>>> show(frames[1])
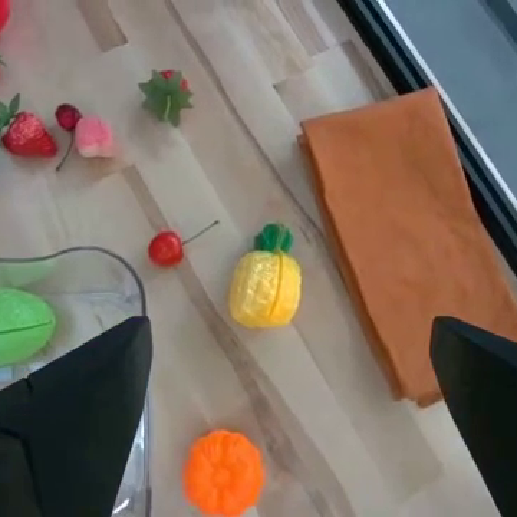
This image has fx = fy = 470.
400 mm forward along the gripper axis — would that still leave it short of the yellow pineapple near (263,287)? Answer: no
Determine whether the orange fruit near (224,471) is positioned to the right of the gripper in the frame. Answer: no
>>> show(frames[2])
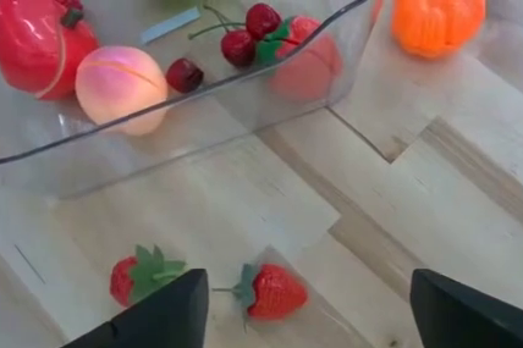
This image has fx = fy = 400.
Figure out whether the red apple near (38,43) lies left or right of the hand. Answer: left
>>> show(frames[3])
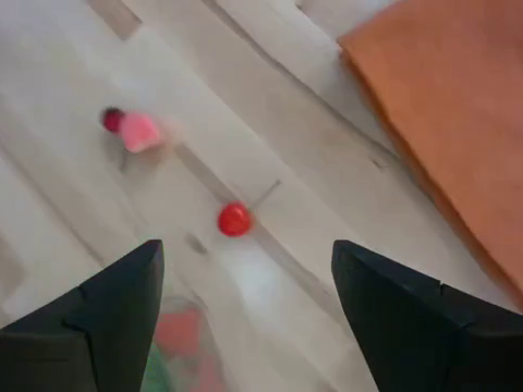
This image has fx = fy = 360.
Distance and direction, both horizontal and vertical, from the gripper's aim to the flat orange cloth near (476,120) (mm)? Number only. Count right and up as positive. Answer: (+151, +22)
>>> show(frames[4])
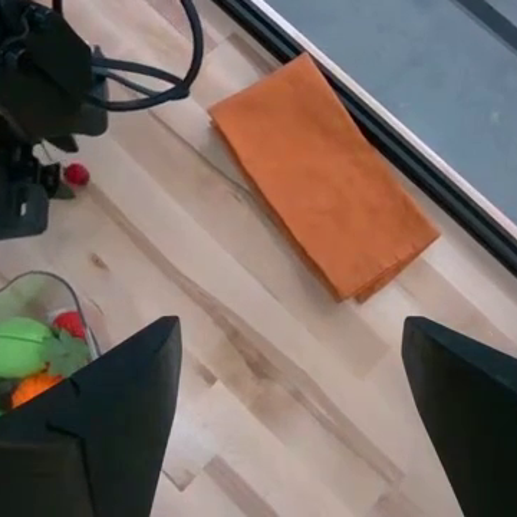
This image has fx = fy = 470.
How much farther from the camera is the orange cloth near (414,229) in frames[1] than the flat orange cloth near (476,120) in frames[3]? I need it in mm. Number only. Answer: 144
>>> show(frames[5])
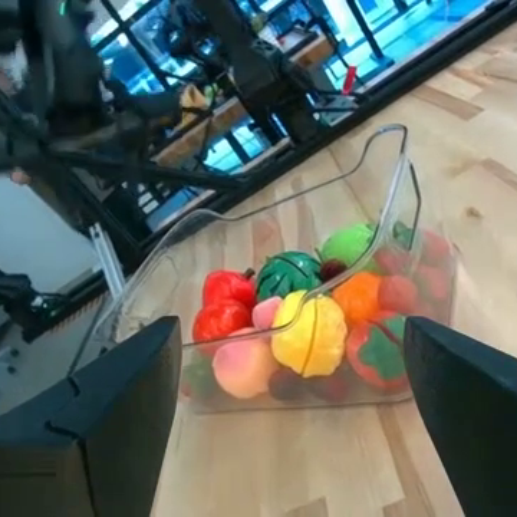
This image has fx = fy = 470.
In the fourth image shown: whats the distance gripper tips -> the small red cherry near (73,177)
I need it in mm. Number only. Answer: 395
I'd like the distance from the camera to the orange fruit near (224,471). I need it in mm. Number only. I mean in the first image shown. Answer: 291
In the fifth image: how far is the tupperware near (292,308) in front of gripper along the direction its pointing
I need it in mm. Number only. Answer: 180
